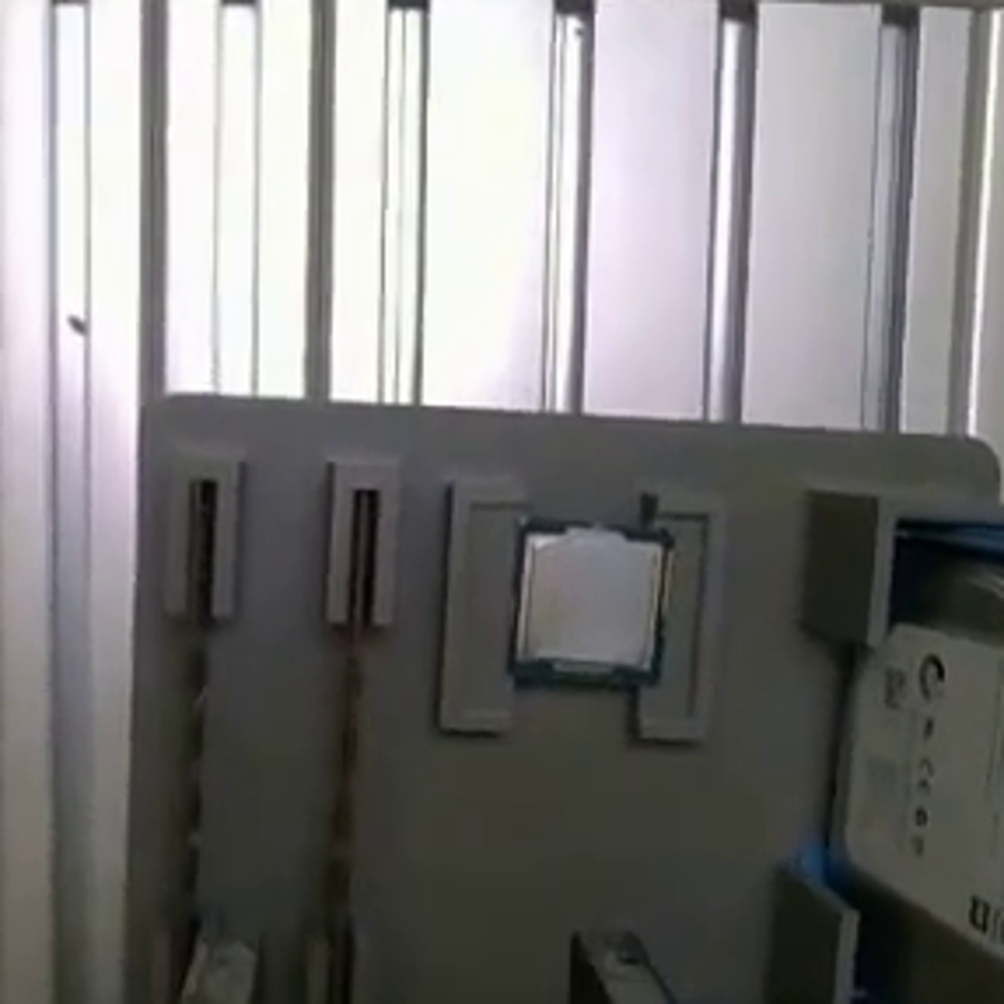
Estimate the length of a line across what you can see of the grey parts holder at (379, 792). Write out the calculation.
True size: about 16.8 cm
Edge pixels: (136, 782), (824, 820)
Size in the image = sqrt((824 - 136)^2 + (820 - 782)^2) = 689 px
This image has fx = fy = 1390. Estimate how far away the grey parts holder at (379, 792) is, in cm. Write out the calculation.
Distance = focal length * true size / size in the image = 1390 * 16.8 / 689 = 33.9 cm
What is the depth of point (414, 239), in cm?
33.0
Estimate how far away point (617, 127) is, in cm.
32.9
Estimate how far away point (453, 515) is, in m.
0.319
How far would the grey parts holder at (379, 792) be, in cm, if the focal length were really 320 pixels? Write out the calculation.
Distance = focal length * true size / size in the image = 320 * 16.8 / 689 = 7.8 cm
